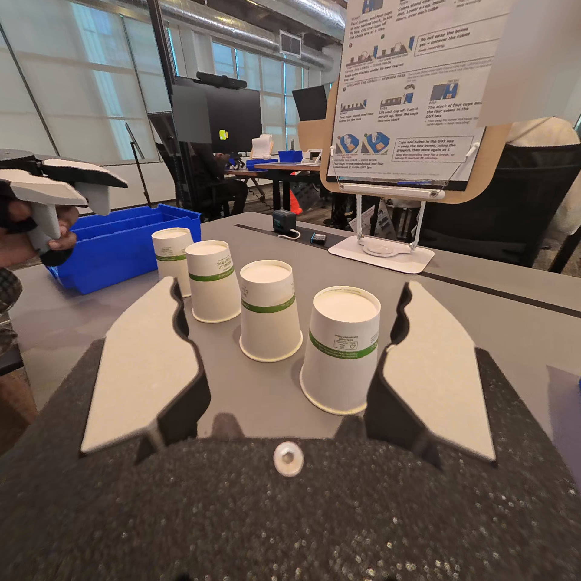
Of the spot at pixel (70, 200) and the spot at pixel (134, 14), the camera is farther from the spot at pixel (134, 14).
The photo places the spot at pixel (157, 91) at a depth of 4.404 m.
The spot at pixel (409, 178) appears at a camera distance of 0.479 m.
